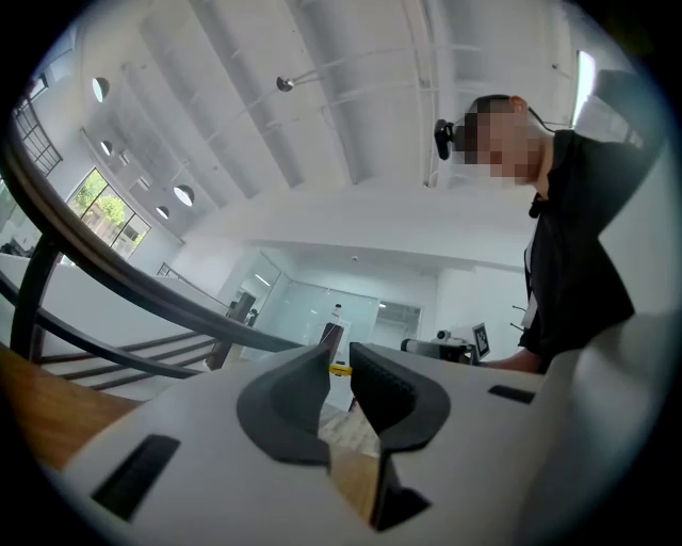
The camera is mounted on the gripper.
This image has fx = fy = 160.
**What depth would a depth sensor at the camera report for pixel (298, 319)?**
3.76 m

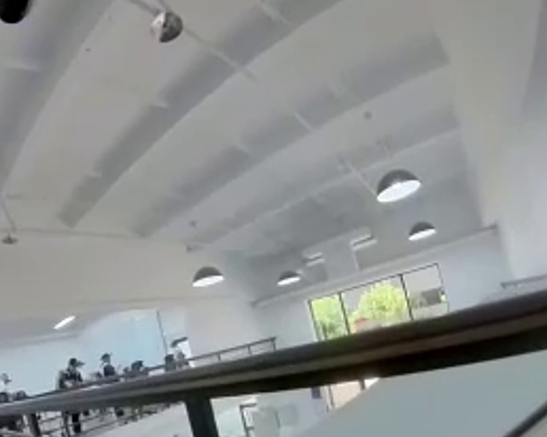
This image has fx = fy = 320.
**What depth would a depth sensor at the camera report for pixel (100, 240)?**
5.12 m

